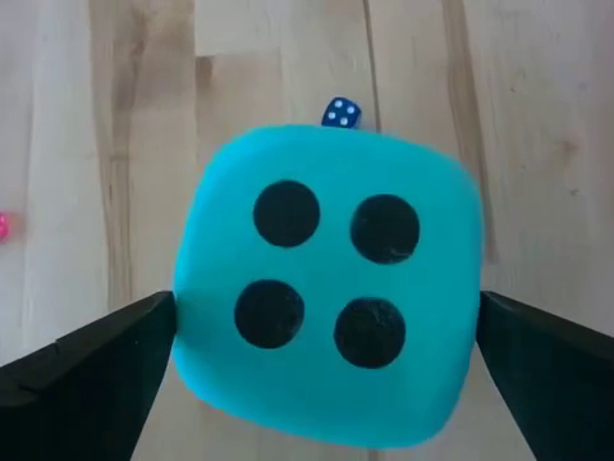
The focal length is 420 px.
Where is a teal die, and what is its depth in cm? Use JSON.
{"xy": [329, 266], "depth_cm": 9.9}
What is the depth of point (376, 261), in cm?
9.8
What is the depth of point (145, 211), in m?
0.196
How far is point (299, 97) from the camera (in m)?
0.196
